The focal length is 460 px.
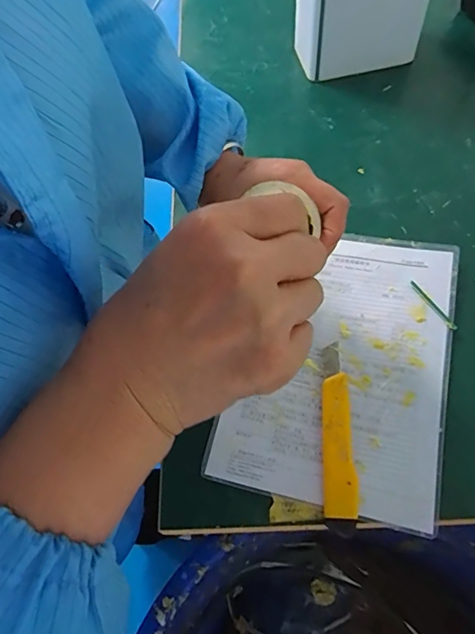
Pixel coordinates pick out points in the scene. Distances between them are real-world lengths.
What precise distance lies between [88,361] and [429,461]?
37.3cm

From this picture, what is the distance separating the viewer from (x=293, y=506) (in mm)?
430

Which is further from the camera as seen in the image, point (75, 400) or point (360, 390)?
point (360, 390)

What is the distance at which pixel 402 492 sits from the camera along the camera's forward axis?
16.83 inches

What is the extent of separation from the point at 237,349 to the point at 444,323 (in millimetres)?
388

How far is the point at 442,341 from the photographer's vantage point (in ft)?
1.596

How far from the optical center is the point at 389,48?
27.05 inches

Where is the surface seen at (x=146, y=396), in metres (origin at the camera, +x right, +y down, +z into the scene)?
(-0.036, 0.031, 0.184)

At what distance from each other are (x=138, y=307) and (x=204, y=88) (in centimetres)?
23.3

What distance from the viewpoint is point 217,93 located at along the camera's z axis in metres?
0.347

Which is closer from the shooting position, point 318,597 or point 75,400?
point 75,400

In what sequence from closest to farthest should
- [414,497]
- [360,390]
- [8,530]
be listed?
[8,530] → [414,497] → [360,390]

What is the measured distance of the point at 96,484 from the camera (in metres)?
0.175

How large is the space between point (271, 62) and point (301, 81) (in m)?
0.066

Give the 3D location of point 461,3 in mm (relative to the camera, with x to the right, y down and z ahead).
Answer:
(368, -516, 762)

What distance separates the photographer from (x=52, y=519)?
169mm

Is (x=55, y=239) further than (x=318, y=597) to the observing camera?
No

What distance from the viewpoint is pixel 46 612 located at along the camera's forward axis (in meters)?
0.154

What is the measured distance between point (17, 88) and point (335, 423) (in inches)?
14.96

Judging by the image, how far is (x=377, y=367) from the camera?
1.592 feet

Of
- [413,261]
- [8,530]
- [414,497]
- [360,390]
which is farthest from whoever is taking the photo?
[413,261]

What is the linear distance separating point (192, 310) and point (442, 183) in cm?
53.3

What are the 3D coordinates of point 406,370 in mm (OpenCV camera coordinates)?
(175, 56, 480)
